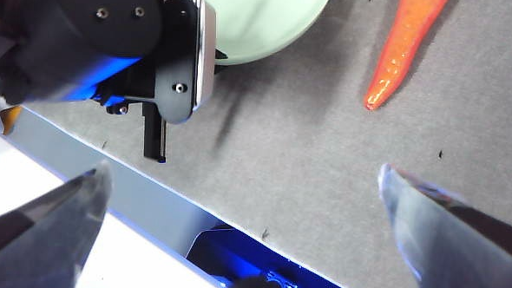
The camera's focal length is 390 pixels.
To grab the carrot near (x=407, y=32), do I steer left or right? Tell me briefly.
Hmm, right.
How much should the hand move up or down, in its own frame, to line up with the carrot near (x=407, y=32)? Tell me briefly.
Approximately 0.5 centimeters up.
